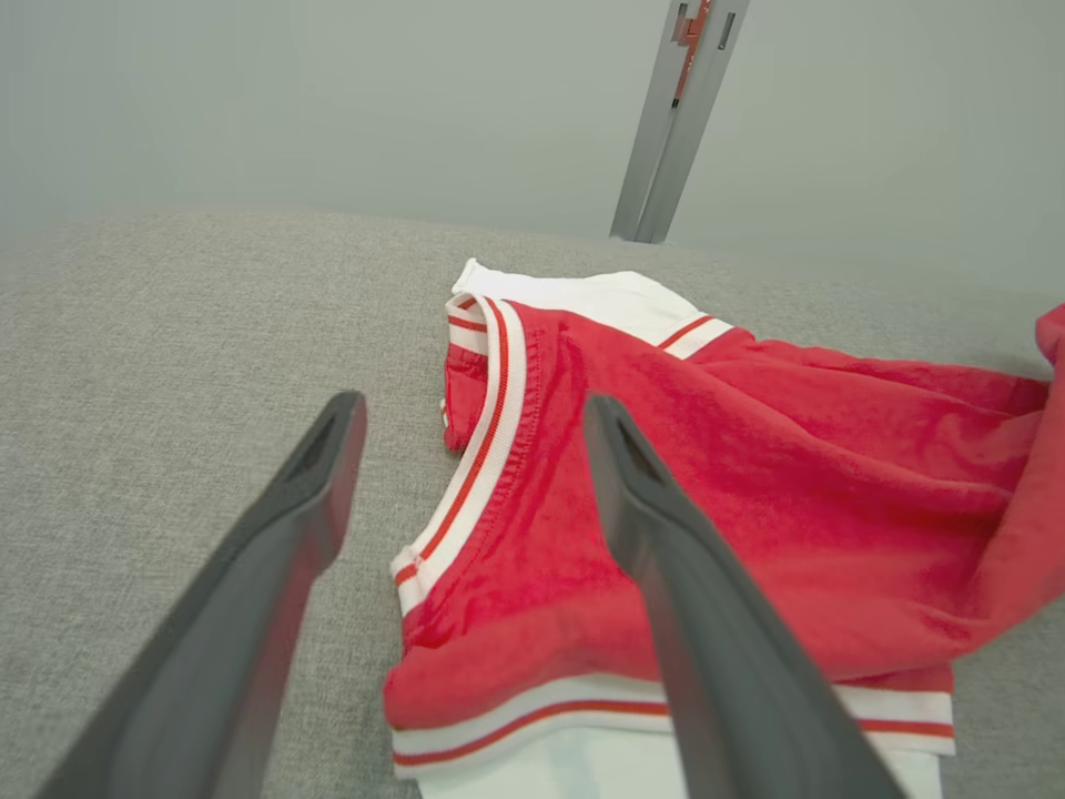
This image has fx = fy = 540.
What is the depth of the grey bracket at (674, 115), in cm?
62.4
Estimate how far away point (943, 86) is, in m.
0.564
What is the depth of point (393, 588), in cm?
17.5
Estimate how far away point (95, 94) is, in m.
0.633
